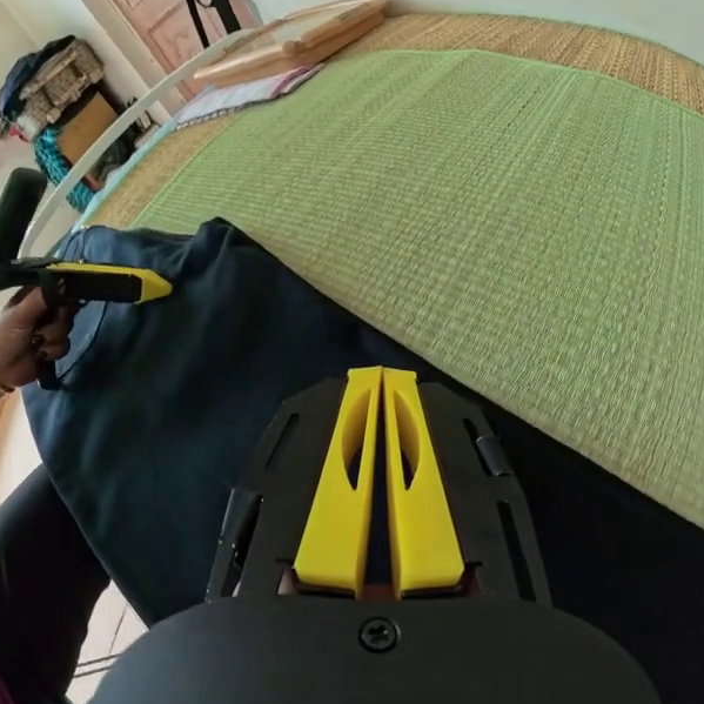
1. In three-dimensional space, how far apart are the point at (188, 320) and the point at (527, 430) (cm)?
29.3
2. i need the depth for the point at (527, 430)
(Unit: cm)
18.5
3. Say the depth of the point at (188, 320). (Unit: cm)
29.1
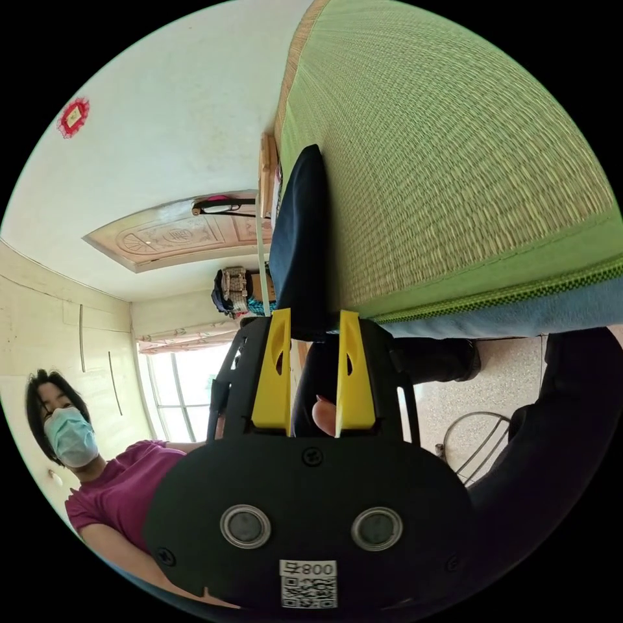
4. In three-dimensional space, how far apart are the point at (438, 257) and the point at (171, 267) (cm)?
322.7
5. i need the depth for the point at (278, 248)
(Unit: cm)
47.6
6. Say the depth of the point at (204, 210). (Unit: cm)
132.2
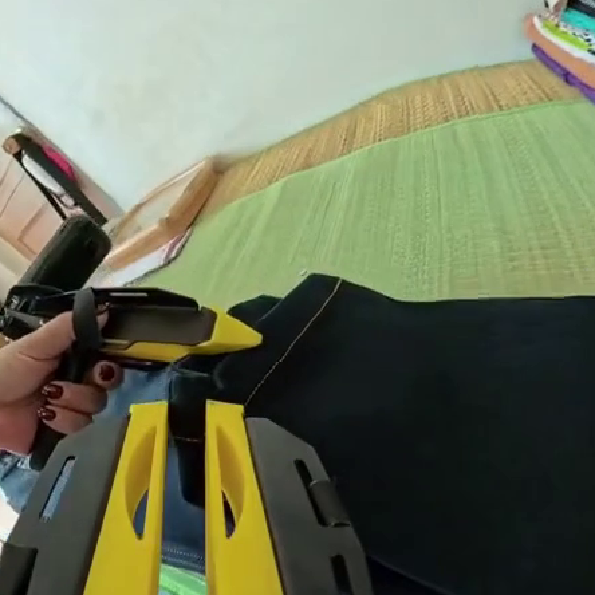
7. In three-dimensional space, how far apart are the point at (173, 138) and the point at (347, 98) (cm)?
62.2
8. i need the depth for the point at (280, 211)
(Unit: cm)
84.0
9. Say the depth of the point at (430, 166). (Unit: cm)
67.6
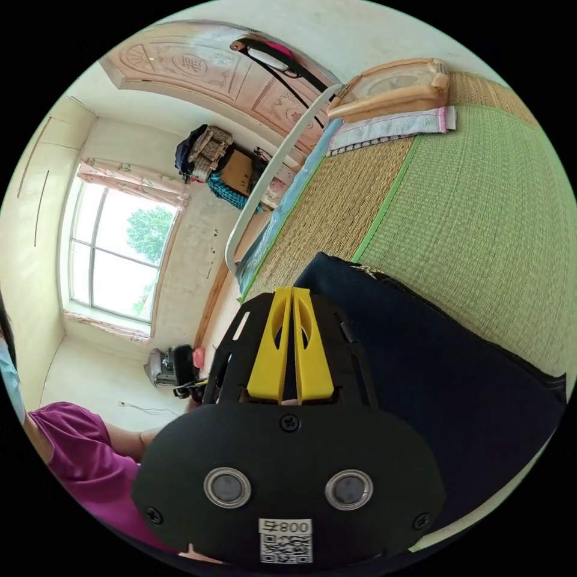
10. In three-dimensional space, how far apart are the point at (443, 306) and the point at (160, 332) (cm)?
457.1
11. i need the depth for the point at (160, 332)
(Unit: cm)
323.2
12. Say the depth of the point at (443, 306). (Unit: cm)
19.3
